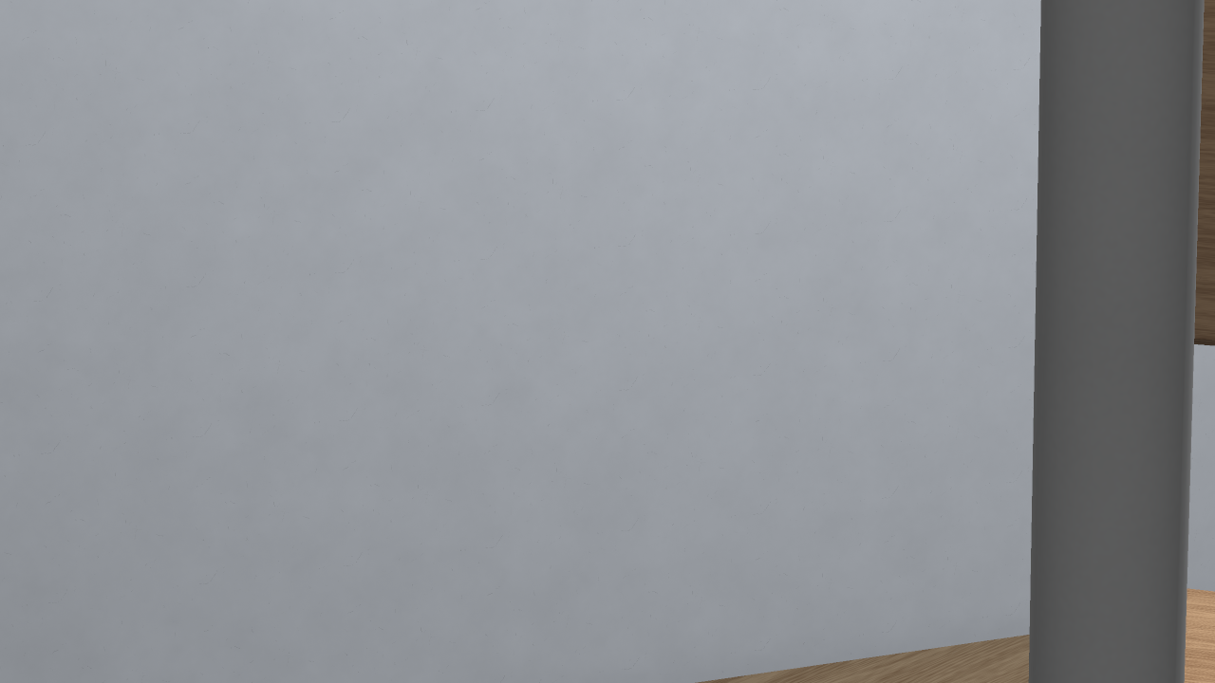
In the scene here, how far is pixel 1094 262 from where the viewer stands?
0.299 metres

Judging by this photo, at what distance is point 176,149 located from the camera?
315.0 cm

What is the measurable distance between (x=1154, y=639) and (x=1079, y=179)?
0.042m

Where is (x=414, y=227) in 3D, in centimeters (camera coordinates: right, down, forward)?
(-18.2, -10.7, 325.4)

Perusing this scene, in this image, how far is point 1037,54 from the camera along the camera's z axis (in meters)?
3.469

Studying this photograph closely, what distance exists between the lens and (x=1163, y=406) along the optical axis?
0.992ft

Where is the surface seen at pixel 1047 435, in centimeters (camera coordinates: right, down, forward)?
(3.9, 0.8, 30.6)

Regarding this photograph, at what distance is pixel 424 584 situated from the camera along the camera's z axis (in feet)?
10.944

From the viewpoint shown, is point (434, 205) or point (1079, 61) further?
point (434, 205)

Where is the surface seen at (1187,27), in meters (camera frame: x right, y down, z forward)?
(0.050, -0.027, 0.296)

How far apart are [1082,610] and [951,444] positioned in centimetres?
323.6

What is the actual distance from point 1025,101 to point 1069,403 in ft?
10.512

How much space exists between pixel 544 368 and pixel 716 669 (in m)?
0.375

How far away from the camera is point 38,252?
312.2cm

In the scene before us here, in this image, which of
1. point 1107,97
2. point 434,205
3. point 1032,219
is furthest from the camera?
point 1032,219

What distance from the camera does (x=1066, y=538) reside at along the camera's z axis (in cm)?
30.6

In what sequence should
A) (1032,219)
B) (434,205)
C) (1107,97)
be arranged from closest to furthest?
1. (1107,97)
2. (434,205)
3. (1032,219)

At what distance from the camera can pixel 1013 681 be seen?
3.464m

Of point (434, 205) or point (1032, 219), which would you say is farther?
point (1032, 219)

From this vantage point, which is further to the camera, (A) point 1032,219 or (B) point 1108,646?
(A) point 1032,219

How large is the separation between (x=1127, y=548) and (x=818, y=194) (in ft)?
10.213

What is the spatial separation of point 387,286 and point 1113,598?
2.963 metres

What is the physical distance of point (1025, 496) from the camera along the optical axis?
357.3 cm
